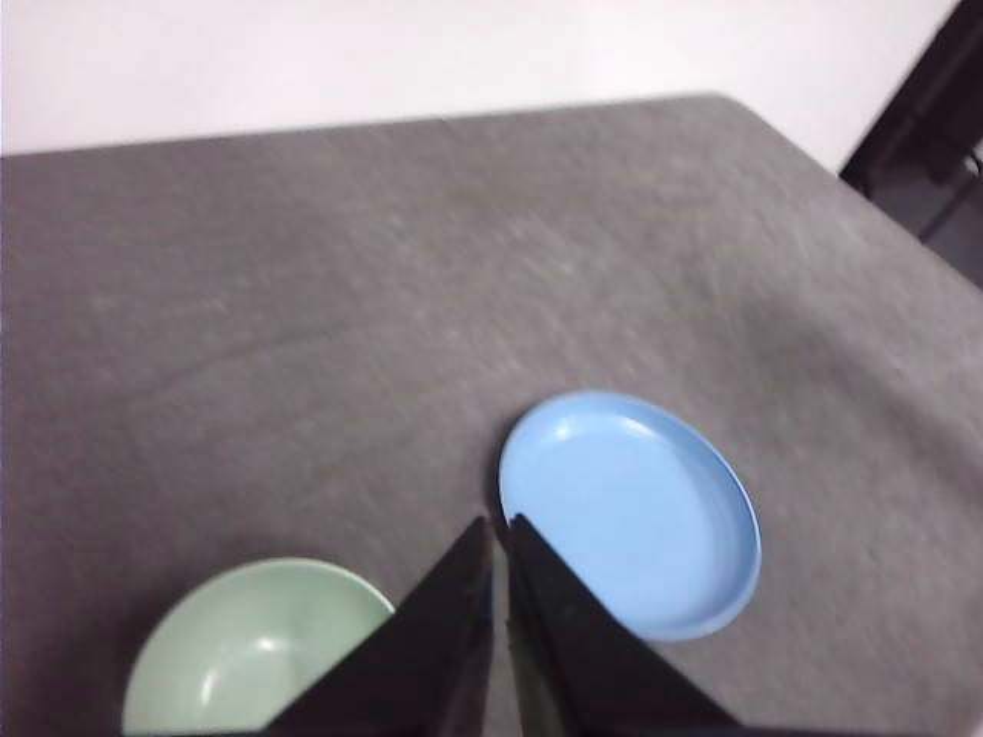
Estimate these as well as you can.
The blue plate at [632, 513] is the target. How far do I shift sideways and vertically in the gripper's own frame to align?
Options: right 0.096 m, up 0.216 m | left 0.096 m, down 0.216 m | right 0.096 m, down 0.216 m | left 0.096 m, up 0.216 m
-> right 0.096 m, down 0.216 m
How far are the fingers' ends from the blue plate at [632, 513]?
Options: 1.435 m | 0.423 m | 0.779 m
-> 0.423 m
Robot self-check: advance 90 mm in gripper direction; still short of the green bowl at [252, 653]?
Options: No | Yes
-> Yes
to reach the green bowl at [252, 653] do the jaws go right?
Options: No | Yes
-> No
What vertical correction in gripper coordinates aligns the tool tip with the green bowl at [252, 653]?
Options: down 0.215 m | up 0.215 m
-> down 0.215 m
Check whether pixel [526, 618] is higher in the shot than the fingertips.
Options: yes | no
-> no
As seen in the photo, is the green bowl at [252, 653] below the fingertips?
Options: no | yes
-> yes
